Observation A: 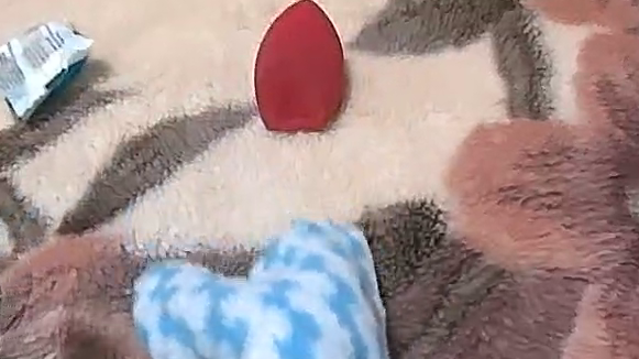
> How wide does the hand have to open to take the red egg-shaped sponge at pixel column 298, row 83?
approximately 40 millimeters
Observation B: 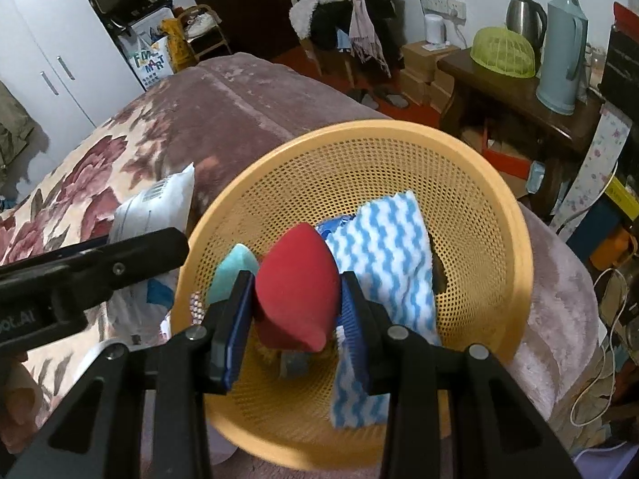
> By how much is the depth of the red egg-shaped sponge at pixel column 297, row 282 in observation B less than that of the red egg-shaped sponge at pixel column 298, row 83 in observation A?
172 millimeters
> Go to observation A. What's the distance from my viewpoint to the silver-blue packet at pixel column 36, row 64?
approximately 297 millimeters
